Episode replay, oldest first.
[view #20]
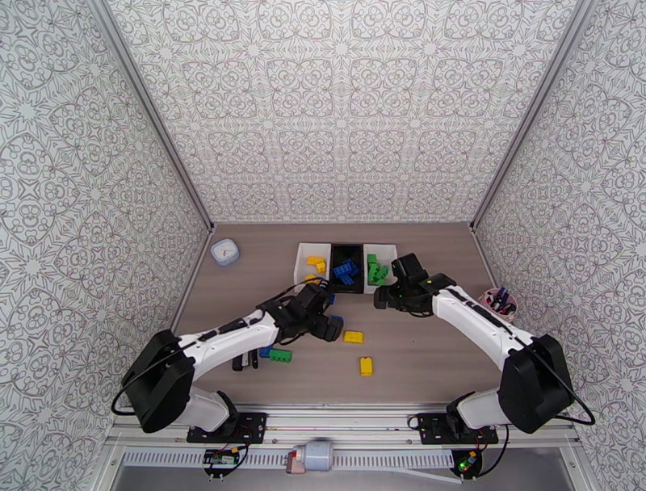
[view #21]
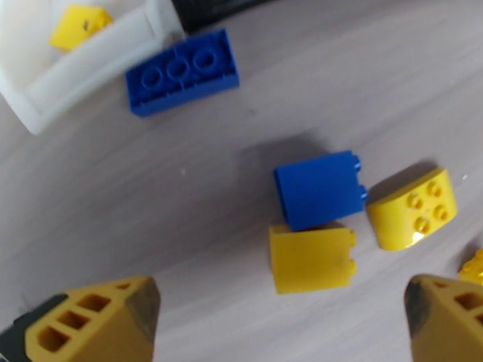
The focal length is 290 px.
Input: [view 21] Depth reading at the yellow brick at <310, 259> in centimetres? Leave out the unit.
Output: 13.2
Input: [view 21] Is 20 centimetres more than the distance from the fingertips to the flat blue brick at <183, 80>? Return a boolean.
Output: True
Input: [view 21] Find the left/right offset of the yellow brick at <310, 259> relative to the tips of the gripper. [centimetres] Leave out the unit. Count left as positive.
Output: -1.5
